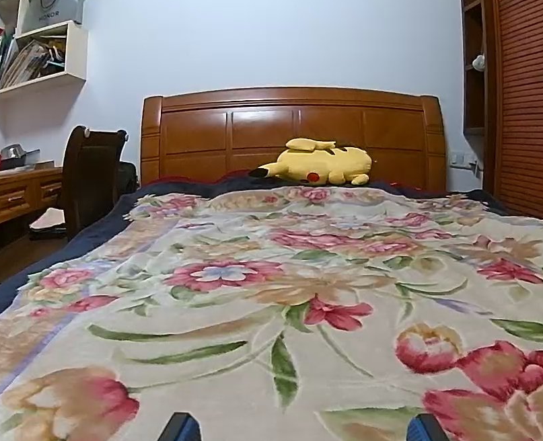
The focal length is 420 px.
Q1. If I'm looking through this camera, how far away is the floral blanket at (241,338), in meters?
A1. 0.5 metres.

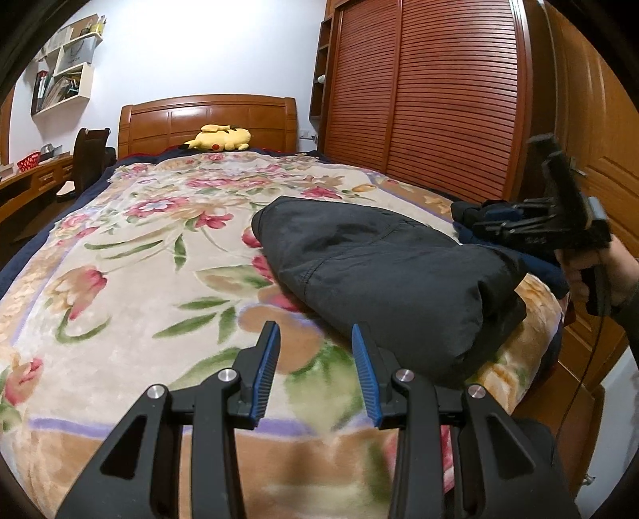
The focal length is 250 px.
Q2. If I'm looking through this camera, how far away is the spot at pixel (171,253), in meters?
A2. 0.4 metres.

